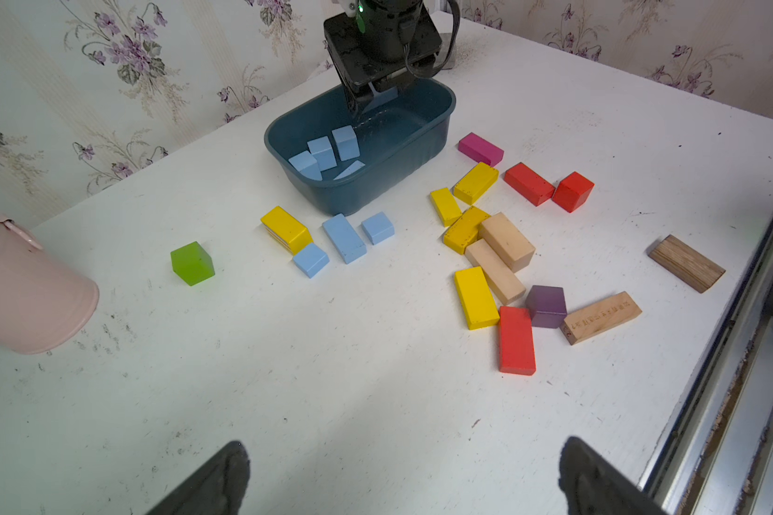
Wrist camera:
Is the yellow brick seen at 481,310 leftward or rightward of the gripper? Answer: right
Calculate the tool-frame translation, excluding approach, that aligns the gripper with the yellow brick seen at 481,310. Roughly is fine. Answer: right by 8 cm, then down by 8 cm
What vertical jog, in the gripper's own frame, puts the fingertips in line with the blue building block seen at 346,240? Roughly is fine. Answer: down by 5 cm
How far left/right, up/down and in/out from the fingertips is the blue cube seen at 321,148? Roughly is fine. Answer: left by 12 cm, then up by 4 cm, then forward by 40 cm
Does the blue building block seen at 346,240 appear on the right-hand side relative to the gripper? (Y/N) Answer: N
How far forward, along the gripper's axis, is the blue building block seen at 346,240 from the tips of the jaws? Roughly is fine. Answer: about 29 cm
